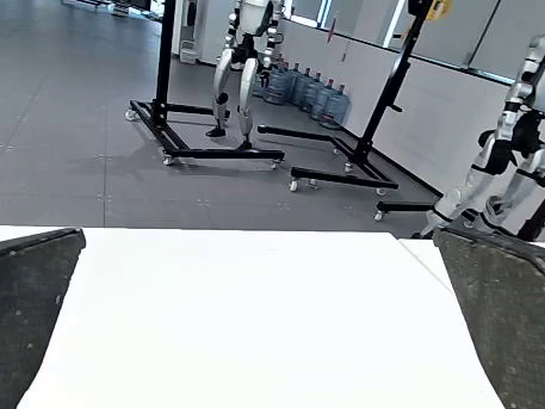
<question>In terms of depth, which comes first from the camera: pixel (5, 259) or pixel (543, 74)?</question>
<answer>Pixel (5, 259).</answer>
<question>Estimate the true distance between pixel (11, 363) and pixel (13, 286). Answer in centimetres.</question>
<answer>1.4 centimetres.</answer>
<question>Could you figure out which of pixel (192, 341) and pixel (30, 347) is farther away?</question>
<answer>Pixel (192, 341).</answer>
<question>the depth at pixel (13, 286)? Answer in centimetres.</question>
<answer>6.8 centimetres.</answer>
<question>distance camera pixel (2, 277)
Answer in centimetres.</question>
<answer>6.5 centimetres.</answer>
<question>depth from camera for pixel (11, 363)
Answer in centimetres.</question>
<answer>6.6 centimetres.</answer>
